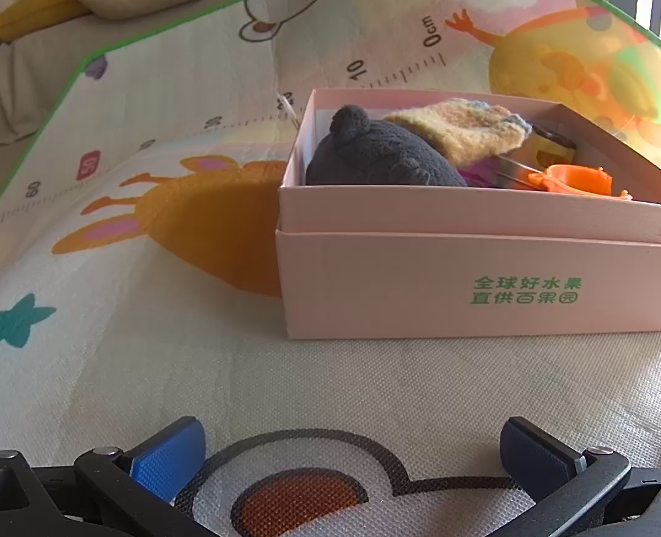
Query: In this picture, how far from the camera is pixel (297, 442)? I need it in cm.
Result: 15.1 cm.
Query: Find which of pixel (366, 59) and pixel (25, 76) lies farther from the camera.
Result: Pixel (25, 76).
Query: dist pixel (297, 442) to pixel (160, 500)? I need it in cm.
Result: 8.3 cm.
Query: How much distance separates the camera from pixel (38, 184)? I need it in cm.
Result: 60.0 cm.
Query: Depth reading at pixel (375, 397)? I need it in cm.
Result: 16.8 cm.
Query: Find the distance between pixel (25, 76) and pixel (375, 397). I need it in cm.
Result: 133.7 cm.
